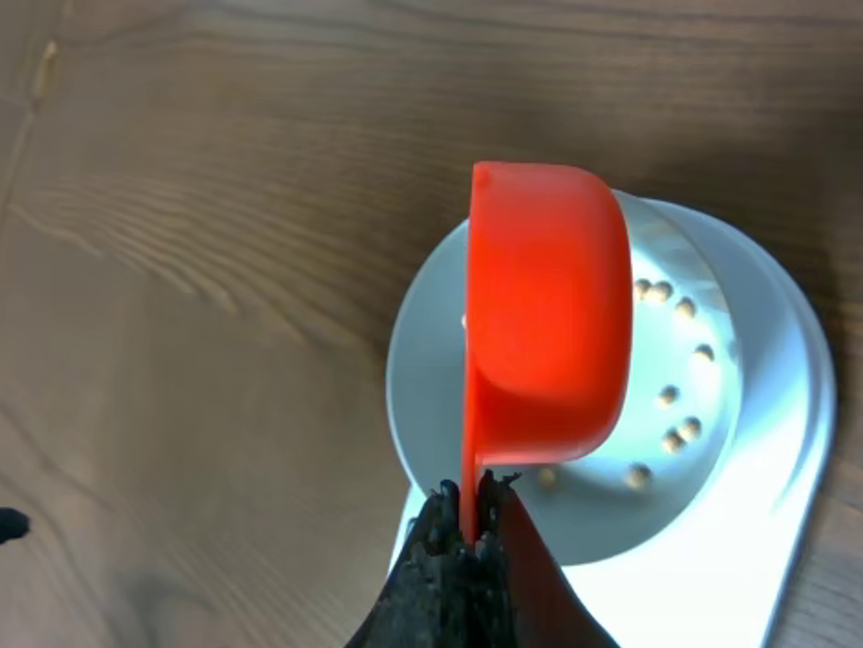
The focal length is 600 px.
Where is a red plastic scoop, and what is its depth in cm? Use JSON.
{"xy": [547, 308], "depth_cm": 9.4}
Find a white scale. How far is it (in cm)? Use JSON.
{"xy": [670, 515], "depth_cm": 16.2}
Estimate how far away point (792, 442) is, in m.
0.184
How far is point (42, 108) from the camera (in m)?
0.693
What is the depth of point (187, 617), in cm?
39.1
